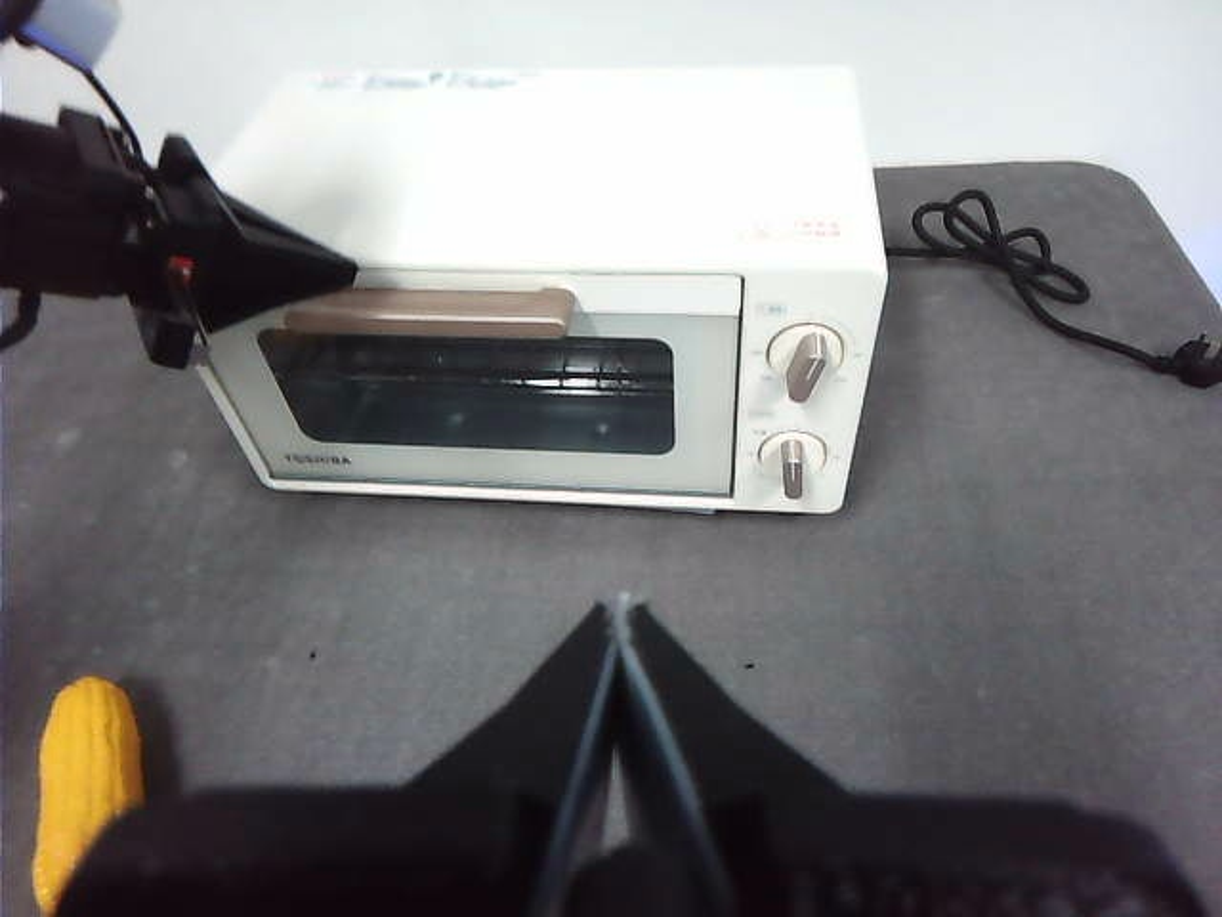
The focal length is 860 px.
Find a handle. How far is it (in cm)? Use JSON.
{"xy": [430, 308], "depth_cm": 40.4}
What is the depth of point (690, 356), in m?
0.433
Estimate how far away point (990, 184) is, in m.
0.791
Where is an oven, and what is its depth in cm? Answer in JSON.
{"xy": [573, 182], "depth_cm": 44.7}
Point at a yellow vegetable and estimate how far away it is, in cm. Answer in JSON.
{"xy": [88, 784], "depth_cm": 40.9}
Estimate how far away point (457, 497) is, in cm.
53.7
